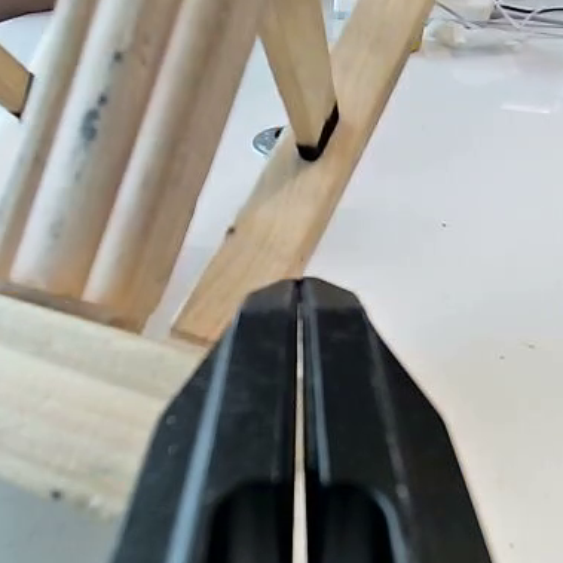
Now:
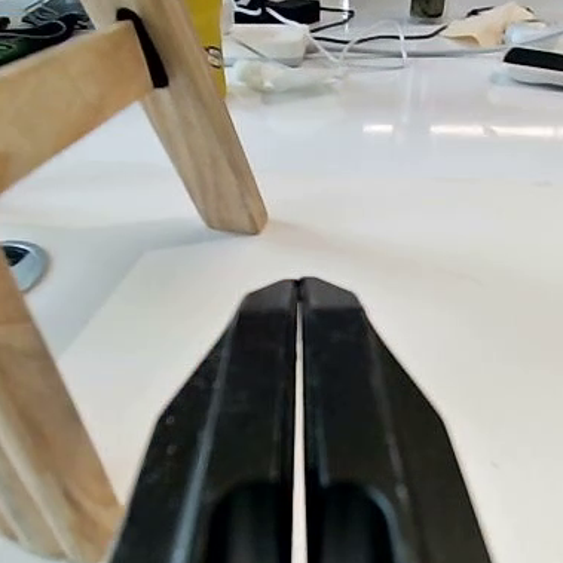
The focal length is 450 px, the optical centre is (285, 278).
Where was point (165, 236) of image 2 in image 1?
[390, 139]
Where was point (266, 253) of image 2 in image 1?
[465, 156]
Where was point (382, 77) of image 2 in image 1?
[561, 45]
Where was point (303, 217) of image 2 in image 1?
[492, 138]
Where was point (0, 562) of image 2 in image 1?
[337, 263]
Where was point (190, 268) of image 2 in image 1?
[411, 158]
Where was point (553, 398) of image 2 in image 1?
out of view
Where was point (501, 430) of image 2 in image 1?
out of view
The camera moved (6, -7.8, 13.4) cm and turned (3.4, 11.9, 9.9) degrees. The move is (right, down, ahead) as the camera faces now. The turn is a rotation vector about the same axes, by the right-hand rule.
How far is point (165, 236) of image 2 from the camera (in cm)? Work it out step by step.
Same point in image 1: (390, 139)
Lens distortion: small
Without the rotation = (390, 139) rotated by (-3.4, -11.9, -9.9) degrees = (272, 163)
Shift in x = 272 - 165 = 107 px
Pixels from centre = 272 - 285 = -13 px
Depth = (focal length × move right - pixels from centre × move ahead) / shift = (450 × 6 - (-13) × 13.4) / 107 = (2700 - (-174.2)) / 107 = 2874.2 / 107 = 26.9 cm
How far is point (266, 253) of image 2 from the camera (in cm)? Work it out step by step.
Same point in image 1: (465, 156)
Lens distortion: small
Without the rotation = (465, 156) rotated by (-3.4, -11.9, -9.9) degrees = (343, 171)
Shift in y = 171 - 253 = -82 px
Pixels from centre = 171 - 278 = -107 px
Depth = (focal length × move down - pixels from centre × move ahead) / shift = (450 × (-7.8) - (-107) × 13.4) / (-82) = (-3510 - (-1433.8)) / (-82) = -2076.2 / (-82) = 25.3 cm
